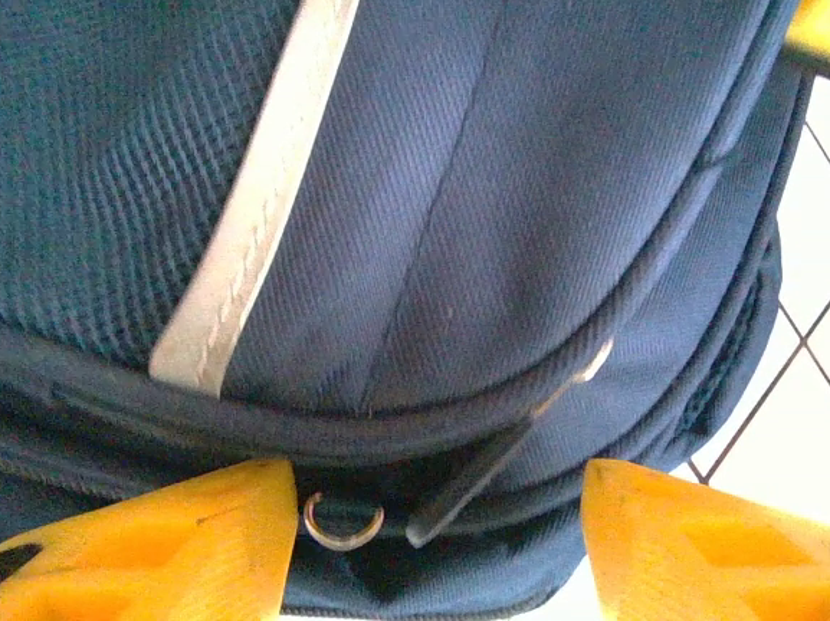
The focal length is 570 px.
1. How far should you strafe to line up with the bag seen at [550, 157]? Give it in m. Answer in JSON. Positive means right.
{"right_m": 0.016}
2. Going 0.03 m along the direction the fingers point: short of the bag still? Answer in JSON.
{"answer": false}
